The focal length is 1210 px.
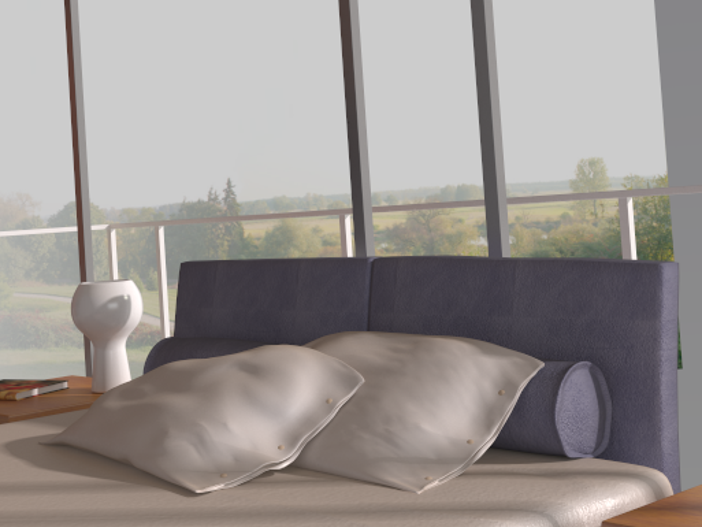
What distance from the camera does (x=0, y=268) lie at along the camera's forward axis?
73.2ft

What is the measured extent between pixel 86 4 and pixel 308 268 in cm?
2016

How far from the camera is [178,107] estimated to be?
22367mm

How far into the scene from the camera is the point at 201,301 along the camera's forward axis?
3.55 m

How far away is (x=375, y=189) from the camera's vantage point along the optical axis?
22625 mm

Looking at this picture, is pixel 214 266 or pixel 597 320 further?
pixel 214 266

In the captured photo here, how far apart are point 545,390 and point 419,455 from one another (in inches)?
11.1

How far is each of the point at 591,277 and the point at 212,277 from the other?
1332 millimetres

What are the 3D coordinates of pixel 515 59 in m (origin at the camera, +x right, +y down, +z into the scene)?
(3.09, -3.84, 22.67)

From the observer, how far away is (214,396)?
2.56m

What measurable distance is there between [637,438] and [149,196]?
2048cm

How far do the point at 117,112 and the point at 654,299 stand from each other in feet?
67.9

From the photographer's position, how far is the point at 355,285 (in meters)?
3.08

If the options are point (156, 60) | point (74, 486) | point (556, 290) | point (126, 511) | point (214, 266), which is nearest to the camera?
point (126, 511)

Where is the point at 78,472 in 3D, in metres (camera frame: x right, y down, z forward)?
(-0.57, 0.44, 2.58)

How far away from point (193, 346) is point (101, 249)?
1959 centimetres

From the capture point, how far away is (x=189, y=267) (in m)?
3.62

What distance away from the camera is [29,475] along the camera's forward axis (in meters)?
2.58

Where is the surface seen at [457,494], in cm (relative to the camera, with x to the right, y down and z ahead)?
(19, 40, 217)

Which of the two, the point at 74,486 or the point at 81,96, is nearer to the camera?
the point at 74,486

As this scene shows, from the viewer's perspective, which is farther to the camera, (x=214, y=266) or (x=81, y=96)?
(x=81, y=96)

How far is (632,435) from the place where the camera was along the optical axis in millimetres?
2452

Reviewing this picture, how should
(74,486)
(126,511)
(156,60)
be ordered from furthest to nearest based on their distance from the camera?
1. (156,60)
2. (74,486)
3. (126,511)
